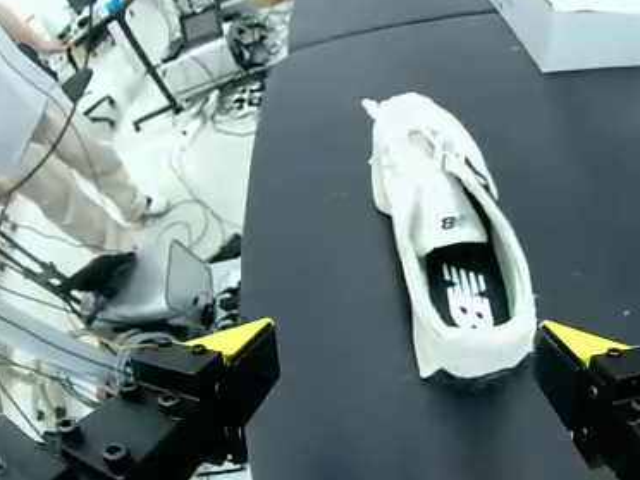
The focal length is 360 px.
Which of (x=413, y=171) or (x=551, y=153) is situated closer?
(x=413, y=171)

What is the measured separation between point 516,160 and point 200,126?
179.8cm

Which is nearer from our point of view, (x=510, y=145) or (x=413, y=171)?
(x=413, y=171)

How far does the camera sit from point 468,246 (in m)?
0.259

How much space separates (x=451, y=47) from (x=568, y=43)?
0.174m

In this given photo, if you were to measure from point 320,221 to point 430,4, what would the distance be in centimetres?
45.6

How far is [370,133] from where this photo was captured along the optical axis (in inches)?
16.23

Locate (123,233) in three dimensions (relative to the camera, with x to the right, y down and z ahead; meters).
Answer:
(-0.987, -0.006, 1.620)

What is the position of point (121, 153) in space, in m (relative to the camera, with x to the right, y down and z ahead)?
(-1.271, -0.476, 1.992)

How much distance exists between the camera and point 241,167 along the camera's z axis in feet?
5.166

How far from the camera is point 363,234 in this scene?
35.4cm

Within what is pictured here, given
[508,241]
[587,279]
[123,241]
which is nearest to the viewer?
[508,241]

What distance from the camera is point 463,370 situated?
0.203 m

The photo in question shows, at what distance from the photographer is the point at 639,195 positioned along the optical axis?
0.267 m

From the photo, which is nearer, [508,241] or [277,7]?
[508,241]

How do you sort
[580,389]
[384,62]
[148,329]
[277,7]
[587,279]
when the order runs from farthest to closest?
[277,7], [148,329], [384,62], [587,279], [580,389]

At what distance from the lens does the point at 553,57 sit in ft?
1.149

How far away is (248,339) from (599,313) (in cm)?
29.1

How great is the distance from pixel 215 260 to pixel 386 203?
107.6 centimetres

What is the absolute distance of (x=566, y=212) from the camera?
0.957ft

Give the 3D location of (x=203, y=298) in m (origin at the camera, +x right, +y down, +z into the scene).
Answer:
(-0.377, 0.189, 1.121)

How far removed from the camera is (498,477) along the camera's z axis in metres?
0.217

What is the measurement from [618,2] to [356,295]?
49.1cm
